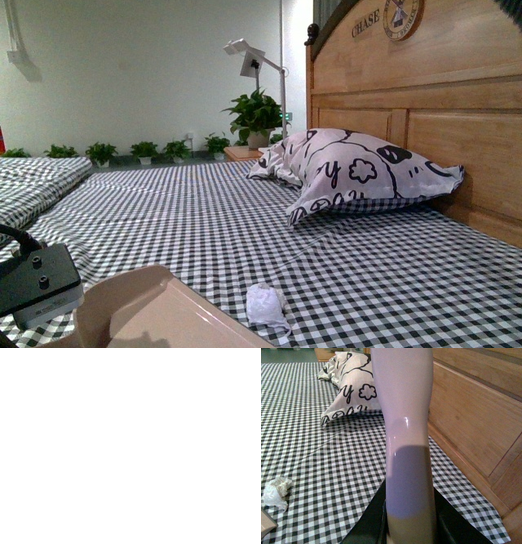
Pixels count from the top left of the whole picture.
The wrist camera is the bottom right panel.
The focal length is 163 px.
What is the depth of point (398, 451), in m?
0.08
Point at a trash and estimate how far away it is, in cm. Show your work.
Position in the image: (277, 493)
Opposite edges: (274, 506), (279, 477)
Apparent size = sqrt((279 - 274)^2 + (506 - 477)^2) = 29 px
Physical size: about 6.8 cm
Distance from the camera = focal length * physical size / apparent size = 163 * 6.8 / 29 = 38.2 cm
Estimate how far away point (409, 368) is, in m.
0.09
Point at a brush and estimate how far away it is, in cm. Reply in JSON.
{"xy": [406, 429], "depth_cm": 8.0}
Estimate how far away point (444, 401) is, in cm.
53.4
